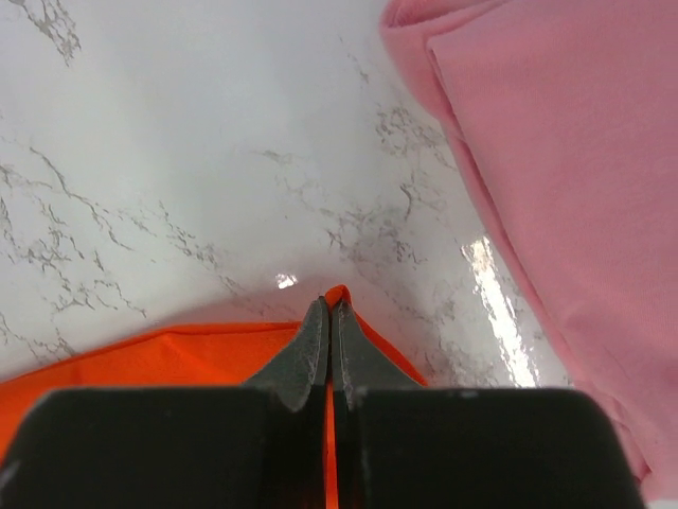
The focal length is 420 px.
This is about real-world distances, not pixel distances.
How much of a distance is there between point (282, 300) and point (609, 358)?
5.11 inches

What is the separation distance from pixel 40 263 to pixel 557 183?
0.239 meters

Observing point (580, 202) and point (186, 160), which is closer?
point (580, 202)

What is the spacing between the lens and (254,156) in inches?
7.01

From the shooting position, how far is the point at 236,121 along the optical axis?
0.177m

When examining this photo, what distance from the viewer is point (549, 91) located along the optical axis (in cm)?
12.6

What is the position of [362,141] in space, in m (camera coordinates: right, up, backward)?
(0.010, 0.046, -0.168)

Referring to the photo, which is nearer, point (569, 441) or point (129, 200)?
point (569, 441)

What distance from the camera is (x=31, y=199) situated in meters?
0.204

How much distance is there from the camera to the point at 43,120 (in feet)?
0.638

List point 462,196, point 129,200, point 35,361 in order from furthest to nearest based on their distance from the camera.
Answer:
point 35,361
point 129,200
point 462,196

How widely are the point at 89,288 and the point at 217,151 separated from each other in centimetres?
10.0

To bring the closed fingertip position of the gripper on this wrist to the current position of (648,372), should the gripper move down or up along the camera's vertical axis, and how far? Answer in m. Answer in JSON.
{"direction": "down", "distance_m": 0.020}

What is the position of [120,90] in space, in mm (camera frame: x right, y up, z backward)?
(-97, 74, -184)

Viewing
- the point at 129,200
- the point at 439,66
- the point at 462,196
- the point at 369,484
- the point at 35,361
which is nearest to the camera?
the point at 369,484

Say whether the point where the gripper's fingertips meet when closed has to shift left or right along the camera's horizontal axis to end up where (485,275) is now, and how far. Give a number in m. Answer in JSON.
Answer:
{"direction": "right", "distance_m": 0.063}

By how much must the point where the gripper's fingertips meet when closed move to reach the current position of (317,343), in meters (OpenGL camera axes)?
(-0.003, -0.001, 0.046)

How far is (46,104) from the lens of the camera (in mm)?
193

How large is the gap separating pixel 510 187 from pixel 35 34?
0.216 metres

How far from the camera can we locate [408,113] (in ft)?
0.535

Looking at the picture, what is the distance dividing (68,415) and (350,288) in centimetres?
15.1

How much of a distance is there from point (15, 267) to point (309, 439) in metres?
0.232

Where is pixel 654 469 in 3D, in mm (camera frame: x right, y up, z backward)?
(109, -73, -141)

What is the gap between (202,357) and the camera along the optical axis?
20.8 centimetres

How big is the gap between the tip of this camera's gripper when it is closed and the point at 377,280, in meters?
0.036

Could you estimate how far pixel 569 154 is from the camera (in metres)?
0.133
